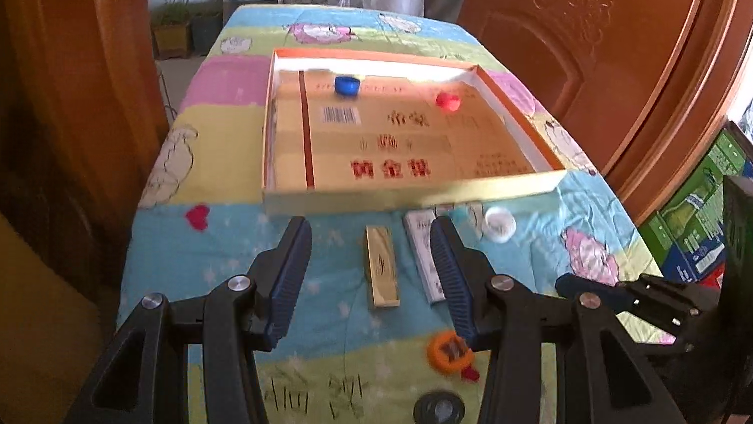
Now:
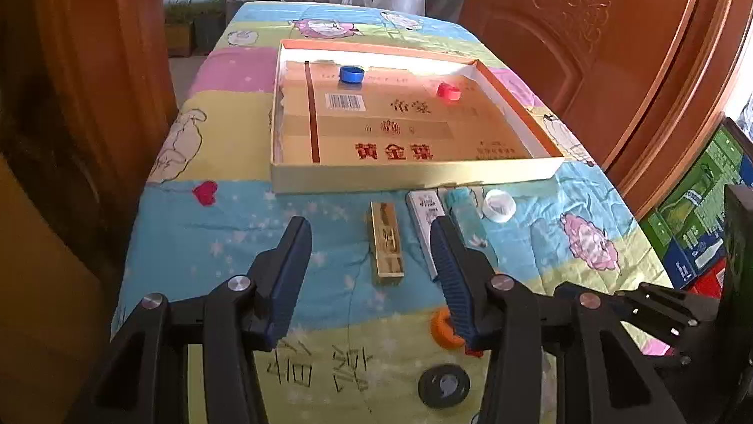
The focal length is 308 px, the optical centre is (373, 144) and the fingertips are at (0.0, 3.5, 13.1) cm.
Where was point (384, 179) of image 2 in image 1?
[380, 198]
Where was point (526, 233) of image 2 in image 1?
[526, 252]
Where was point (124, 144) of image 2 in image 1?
[112, 165]
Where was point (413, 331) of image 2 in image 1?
[409, 357]
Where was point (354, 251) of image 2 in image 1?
[349, 278]
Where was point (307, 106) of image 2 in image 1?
[300, 120]
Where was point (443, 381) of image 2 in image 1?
[438, 407]
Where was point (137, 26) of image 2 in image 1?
[119, 39]
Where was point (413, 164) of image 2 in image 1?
[410, 182]
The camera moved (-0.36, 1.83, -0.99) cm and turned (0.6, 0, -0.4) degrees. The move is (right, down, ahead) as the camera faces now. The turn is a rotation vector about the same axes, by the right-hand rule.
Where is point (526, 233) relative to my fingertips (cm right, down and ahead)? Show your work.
Match in image 1: (526, 252)
Lens distortion: too large to triangulate
Estimated depth ≈ 24.6 cm
Right of the camera ≈ 13.9 cm
Down from the camera ≈ 8.0 cm
From the fingertips = (right, down, depth) - fingertips = (13.9, 8.0, 24.6) - (0.0, 3.5, 13.1) = (13.9, 4.5, 11.5) cm
Between the fingers? no
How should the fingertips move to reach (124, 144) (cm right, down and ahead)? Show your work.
Match in image 1: (112, 165)
Lens distortion: too large to triangulate
Estimated depth ≈ 18.1 cm
Right of the camera ≈ -19.4 cm
Down from the camera ≈ 0.0 cm
From the fingertips = (right, down, depth) - fingertips = (-19.4, 0.0, 18.1) - (0.0, 3.5, 13.1) = (-19.4, -3.5, 5.0) cm
Between the fingers? no
